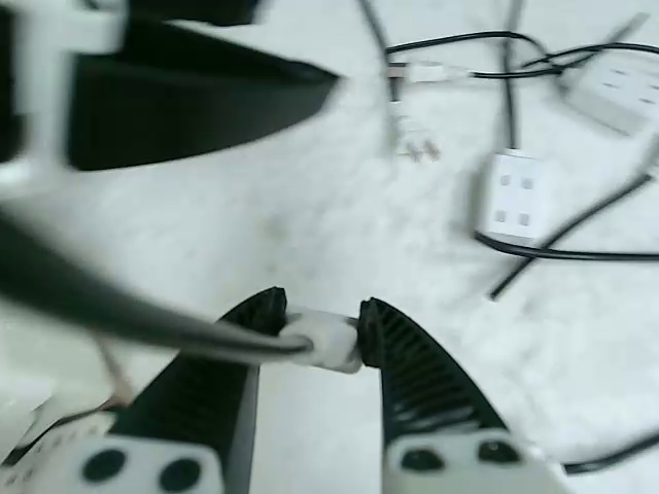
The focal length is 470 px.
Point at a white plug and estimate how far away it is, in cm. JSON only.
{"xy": [513, 192], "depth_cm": 25.3}
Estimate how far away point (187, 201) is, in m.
0.303
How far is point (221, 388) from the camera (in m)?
0.095
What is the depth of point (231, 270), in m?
0.277
